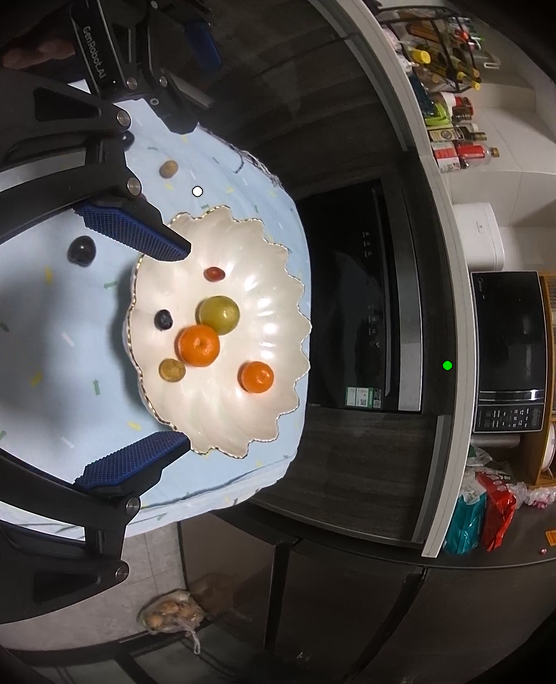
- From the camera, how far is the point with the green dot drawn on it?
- The camera is 42.8 cm from the point with the green dot drawn on it.
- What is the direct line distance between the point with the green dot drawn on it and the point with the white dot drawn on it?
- I get 53.2 cm.
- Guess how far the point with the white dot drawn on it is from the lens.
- Roughly 31.1 cm.
